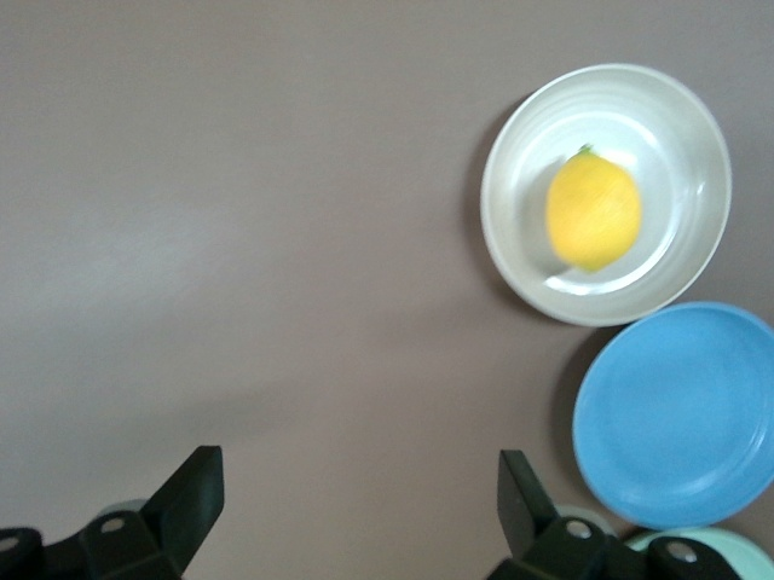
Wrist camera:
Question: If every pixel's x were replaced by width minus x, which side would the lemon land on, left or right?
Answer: Left.

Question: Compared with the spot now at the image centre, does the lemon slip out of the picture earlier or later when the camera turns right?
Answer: Later.

